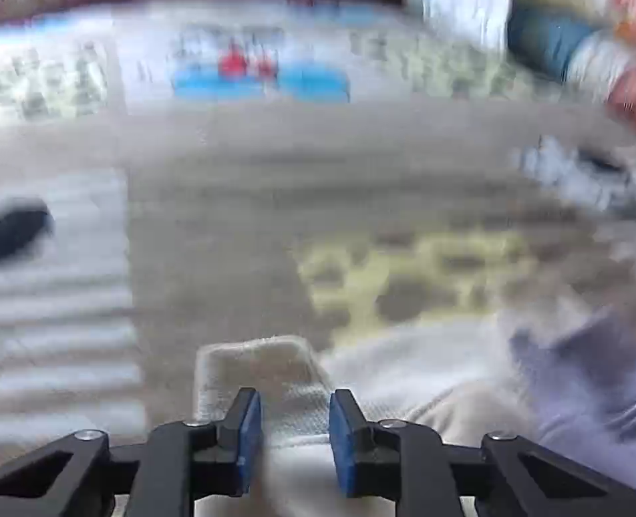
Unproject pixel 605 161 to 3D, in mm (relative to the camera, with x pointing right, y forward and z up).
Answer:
(288, 434, 100)

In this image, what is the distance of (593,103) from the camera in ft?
1.996

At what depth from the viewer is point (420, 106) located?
475mm

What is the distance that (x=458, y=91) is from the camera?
21.37 inches

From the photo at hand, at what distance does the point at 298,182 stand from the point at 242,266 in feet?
0.304

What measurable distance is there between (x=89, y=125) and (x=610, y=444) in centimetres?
40.6

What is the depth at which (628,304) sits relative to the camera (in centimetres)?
25.1

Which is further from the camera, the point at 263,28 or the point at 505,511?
the point at 263,28

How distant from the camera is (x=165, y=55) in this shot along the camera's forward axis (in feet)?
1.873

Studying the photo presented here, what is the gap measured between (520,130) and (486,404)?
383mm

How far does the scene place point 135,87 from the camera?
45.6cm

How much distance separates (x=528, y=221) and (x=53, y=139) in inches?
13.86

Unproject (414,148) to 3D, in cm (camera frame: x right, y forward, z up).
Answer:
(7.6, 38.0, 8.6)

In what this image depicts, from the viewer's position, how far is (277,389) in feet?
0.548

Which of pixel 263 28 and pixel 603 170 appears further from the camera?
pixel 263 28

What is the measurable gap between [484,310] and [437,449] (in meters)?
0.156

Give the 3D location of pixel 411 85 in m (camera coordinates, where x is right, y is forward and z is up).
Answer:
(0.107, 0.539, 0.198)

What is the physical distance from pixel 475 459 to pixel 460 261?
0.184 metres

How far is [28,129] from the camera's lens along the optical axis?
362 mm

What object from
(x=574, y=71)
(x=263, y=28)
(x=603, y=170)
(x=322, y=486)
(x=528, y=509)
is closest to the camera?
(x=528, y=509)

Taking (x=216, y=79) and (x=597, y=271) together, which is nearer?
(x=597, y=271)

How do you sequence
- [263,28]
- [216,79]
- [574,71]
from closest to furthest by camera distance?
[216,79] → [574,71] → [263,28]

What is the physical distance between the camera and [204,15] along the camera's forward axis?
836mm
